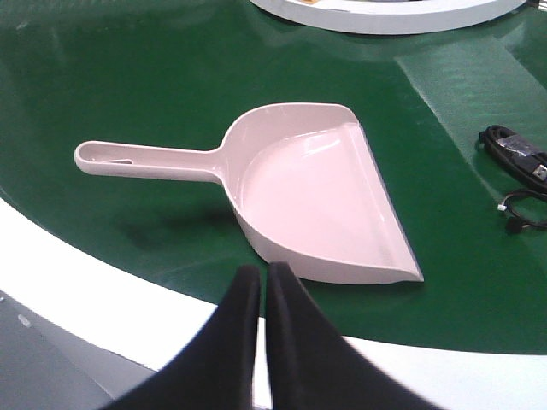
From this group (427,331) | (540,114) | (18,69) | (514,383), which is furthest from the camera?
(18,69)

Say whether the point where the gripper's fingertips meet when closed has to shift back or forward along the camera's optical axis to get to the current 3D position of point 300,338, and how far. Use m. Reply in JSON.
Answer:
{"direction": "back", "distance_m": 0.042}

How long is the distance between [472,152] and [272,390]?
17.20 inches

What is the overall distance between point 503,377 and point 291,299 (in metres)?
0.25

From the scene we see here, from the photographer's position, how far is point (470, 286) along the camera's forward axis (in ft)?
1.16

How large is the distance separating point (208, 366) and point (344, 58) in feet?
1.94

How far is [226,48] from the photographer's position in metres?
0.64

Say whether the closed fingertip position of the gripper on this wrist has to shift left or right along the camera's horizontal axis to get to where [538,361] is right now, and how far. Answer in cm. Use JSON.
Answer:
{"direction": "right", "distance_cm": 17.9}

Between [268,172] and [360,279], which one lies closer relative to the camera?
[360,279]

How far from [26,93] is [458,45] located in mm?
609

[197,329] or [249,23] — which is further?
[249,23]

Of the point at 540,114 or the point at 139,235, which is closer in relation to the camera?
the point at 139,235

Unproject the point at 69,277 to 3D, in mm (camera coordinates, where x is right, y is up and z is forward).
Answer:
(-152, -72, 340)

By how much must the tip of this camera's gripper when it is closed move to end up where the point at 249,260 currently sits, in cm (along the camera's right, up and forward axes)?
(-1.0, -3.6, 26.3)

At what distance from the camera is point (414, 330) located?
33.1 cm

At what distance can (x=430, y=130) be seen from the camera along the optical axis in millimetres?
491

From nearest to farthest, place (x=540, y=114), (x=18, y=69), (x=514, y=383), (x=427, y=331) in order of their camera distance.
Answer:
(x=514, y=383), (x=427, y=331), (x=540, y=114), (x=18, y=69)

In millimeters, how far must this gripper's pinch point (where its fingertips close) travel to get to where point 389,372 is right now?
196

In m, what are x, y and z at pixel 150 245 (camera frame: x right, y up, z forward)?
(-0.104, -0.056, 0.402)

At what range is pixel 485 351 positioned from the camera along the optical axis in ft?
1.04

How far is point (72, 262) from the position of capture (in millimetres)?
349

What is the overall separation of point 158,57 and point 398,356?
1.730ft

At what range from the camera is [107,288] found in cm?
33.2

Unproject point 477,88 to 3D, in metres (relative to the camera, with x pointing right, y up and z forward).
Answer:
(0.275, 0.125, 0.541)

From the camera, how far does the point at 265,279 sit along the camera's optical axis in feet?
1.14

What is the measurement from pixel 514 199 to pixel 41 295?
43.3 centimetres

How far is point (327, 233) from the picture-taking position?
0.39m
